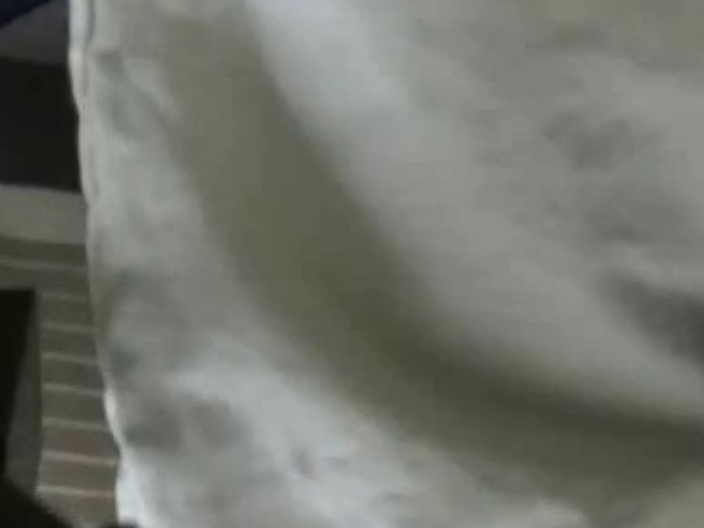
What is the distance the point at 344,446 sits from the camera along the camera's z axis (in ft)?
0.532

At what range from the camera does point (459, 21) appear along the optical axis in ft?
0.471

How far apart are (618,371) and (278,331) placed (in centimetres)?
4.0

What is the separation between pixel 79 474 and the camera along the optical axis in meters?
0.214

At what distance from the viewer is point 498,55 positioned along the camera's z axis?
5.75 inches

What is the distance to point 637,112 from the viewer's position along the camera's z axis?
0.497 ft

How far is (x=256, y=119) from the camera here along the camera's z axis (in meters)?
0.148

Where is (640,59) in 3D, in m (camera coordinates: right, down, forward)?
(0.031, -0.022, 0.150)

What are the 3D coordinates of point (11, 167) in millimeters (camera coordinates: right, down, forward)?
(-64, -18, 247)

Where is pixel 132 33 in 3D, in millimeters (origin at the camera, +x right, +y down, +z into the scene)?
(-24, -26, 146)

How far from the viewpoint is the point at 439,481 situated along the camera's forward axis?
0.539 ft

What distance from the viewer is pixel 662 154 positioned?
154 mm

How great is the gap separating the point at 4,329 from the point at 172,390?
0.028m

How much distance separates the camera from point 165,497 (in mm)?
165
